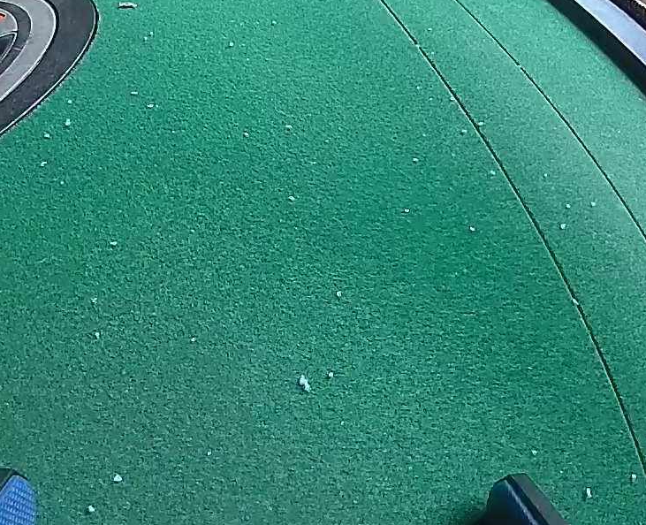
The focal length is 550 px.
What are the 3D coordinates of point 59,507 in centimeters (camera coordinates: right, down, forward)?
(-5.9, 5.5, 10.4)

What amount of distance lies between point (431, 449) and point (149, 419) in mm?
68

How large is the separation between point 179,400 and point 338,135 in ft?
0.36

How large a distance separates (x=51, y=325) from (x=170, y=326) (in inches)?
1.31

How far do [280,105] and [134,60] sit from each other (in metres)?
0.07

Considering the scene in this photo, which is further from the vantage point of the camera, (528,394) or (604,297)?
(604,297)

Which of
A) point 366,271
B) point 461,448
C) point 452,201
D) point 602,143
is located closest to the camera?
point 461,448

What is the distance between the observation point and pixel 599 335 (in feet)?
0.49

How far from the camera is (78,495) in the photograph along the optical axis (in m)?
0.11

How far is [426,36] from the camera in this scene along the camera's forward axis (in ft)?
0.83

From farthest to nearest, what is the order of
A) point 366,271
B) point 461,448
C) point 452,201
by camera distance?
point 452,201, point 366,271, point 461,448

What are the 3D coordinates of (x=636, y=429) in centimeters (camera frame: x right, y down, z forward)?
(9.1, 4.4, 13.2)

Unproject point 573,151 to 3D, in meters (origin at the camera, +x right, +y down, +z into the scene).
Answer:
(0.104, -0.048, 0.208)

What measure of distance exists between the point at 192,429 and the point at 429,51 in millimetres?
202

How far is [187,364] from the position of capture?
0.13 metres

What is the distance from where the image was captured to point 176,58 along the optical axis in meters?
0.22

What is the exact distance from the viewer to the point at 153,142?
7.15 inches

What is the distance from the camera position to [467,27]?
0.872ft

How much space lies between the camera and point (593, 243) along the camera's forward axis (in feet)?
0.57

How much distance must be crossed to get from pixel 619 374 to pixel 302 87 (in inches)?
6.05

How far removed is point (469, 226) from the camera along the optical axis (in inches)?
6.74

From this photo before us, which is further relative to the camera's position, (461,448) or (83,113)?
(83,113)

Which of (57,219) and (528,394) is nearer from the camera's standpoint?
(528,394)
